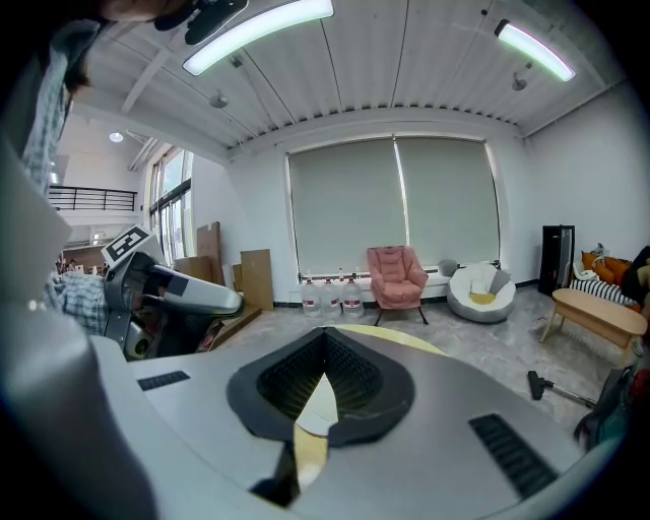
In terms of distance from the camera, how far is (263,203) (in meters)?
2.229

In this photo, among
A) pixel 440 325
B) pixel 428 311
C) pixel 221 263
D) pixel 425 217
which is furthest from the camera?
pixel 221 263

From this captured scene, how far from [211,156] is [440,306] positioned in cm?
407.4

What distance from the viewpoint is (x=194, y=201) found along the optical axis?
257.0 cm

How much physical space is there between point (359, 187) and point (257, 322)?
2331 millimetres

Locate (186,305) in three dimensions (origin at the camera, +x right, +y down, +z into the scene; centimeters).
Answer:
(-13.2, 4.8, 11.3)

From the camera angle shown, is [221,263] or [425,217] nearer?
[425,217]

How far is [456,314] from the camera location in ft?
4.612

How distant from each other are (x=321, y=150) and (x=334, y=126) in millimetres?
423

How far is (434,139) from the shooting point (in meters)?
1.685

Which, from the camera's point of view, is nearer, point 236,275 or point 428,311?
point 428,311

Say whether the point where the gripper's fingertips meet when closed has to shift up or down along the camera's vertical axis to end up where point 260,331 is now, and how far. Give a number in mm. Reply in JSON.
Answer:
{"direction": "down", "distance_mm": 878}

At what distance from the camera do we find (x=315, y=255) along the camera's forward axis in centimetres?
226.9

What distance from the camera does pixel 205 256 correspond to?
6.973ft

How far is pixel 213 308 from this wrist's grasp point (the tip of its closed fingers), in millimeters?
103

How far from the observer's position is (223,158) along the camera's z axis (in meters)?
2.128

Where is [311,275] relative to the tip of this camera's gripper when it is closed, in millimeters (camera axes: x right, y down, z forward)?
(-200, 269, 2177)

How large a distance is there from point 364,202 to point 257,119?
6.339 feet

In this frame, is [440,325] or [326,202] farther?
[326,202]

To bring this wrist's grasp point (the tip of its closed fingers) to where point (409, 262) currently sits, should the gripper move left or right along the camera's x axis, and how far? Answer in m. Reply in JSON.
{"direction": "right", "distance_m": 1.039}

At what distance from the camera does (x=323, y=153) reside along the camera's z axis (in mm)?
2096

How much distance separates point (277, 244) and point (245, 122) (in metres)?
1.868

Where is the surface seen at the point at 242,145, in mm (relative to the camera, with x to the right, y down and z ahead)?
(-1374, -1803, 2055)

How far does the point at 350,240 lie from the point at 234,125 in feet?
7.889

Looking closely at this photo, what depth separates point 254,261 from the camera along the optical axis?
2.292 meters

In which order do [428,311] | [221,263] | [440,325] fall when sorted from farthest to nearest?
[221,263], [428,311], [440,325]

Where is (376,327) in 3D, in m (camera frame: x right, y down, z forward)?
(0.178, 0.255, 0.491)
